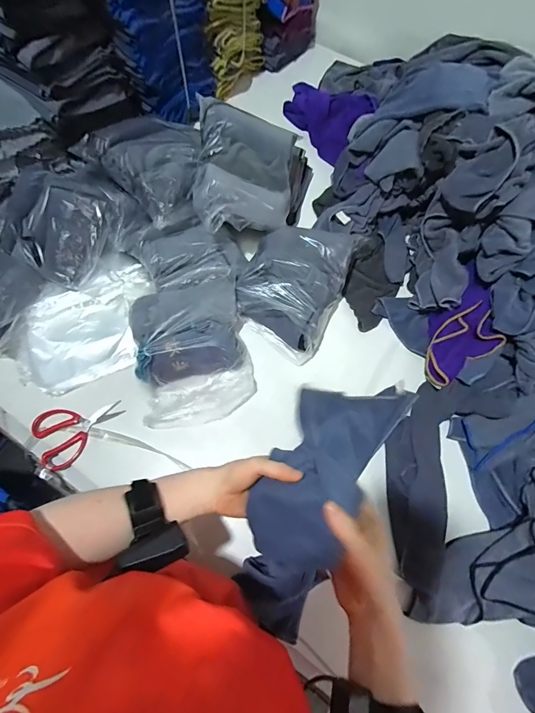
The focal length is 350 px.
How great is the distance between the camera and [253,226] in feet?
2.075

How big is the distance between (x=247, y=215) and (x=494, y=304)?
433mm

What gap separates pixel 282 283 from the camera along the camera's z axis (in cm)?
59.5

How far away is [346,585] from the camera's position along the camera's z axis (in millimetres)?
345

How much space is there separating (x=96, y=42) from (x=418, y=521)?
0.947 m

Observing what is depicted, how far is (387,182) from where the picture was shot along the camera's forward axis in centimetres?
64.1

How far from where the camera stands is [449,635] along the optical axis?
18.56 inches

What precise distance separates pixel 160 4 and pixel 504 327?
0.808m

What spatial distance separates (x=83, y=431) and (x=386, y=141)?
74.4 centimetres

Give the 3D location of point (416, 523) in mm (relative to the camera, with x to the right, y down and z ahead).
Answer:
(213, 239, 501)

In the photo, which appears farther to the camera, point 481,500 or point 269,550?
point 481,500

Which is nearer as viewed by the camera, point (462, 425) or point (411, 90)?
point (462, 425)

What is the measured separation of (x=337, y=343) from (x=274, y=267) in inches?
7.08

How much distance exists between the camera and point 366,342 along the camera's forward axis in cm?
65.1

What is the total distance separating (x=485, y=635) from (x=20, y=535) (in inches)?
22.33

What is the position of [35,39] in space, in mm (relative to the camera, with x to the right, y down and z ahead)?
(-359, -490, 543)

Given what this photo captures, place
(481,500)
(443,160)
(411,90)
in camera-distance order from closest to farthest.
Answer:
(481,500)
(443,160)
(411,90)

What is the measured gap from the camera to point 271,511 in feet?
1.315

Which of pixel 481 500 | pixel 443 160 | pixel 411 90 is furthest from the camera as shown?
pixel 411 90

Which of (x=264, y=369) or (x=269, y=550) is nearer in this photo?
(x=269, y=550)

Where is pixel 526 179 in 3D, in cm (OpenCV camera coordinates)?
(39.8, -27.2, 54.0)

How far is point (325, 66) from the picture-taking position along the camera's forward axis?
954mm

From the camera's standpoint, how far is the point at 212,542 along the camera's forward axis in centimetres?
51.9
